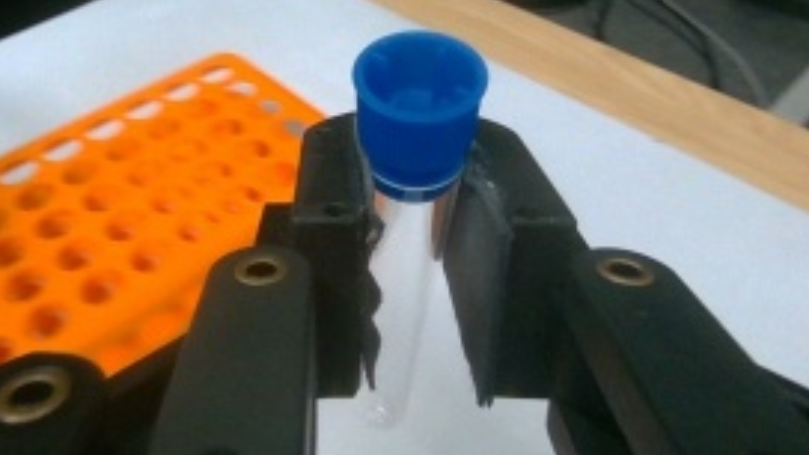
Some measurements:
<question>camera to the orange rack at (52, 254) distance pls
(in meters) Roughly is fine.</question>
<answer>0.27 meters.</answer>
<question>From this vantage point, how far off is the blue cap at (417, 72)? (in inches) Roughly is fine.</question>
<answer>3 inches.</answer>
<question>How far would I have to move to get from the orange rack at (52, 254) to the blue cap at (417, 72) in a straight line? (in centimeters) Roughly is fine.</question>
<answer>24 centimeters.</answer>
